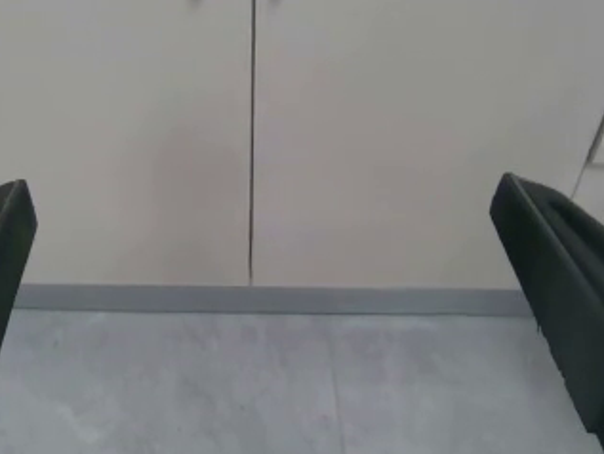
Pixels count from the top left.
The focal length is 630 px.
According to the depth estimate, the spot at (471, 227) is 874 mm from the camera.
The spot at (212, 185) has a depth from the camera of 802 mm.
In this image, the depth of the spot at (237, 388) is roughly 915 mm.
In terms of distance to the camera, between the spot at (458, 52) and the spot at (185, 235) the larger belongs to the spot at (185, 235).
